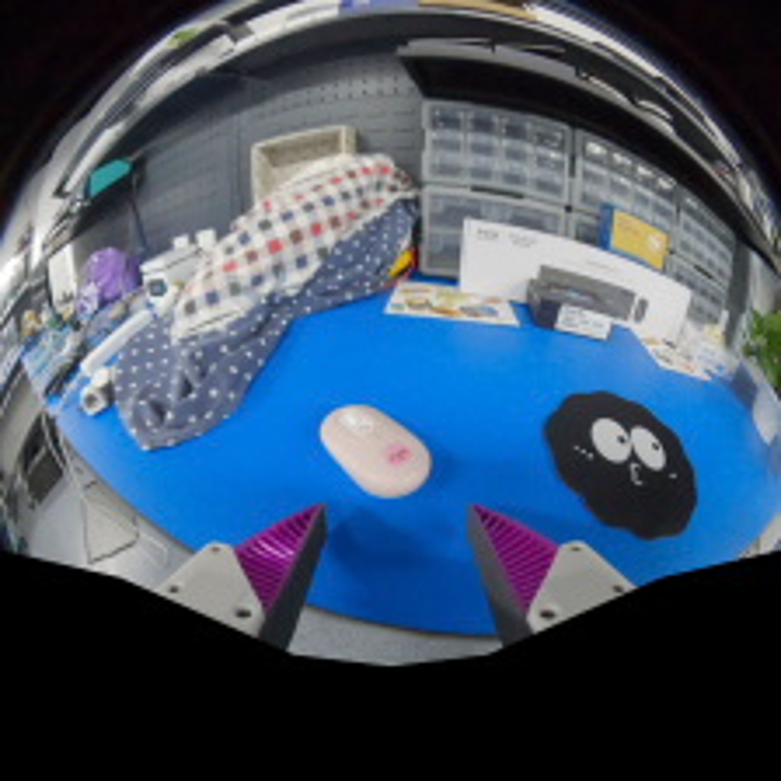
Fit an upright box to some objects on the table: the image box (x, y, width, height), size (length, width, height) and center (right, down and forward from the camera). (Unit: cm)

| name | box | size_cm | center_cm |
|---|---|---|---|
| pink computer mouse | [321, 404, 111, 95] | [9.7, 5.2, 3.2] | [-1.5, 4.8, 23.5] |

